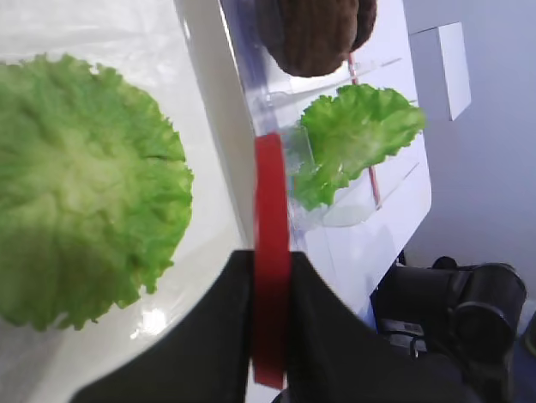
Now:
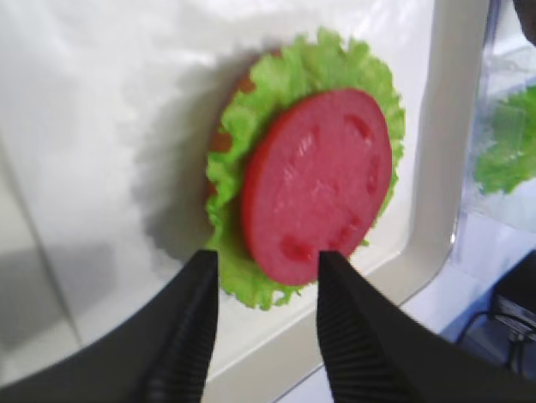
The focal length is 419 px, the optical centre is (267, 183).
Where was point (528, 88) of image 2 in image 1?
[304, 111]
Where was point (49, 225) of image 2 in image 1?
out of view
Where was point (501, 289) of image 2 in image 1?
[380, 310]
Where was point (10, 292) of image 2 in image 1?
out of view
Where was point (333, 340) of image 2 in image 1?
on the gripper
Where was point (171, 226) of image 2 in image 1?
out of view
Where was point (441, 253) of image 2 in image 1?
hidden
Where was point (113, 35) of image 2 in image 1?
out of view
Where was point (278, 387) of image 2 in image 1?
out of view
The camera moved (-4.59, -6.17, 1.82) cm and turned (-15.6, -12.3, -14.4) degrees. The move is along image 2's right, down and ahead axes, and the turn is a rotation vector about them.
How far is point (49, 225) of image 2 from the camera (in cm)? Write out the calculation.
Match in image 1: out of view, so can't triangulate
Estimated depth ≈ 13.7 cm
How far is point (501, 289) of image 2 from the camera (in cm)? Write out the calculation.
Match in image 1: (380, 310)
Lens distortion: small
With the camera's turn undone = (380, 310) rotated by (15.6, 12.3, 14.4) degrees = (451, 234)
Parallax in y = 234 - 289 = -55 px
Pixels from centre = 234 - 183 = 51 px
Depth = (focal length × move down - pixels from centre × move ahead) / parallax = (419 × (-6.17) - 51 × 1.82) / (-55) = (-2585.23 - 92.82) / (-55) = -2678.05 / (-55) = 48.7 cm
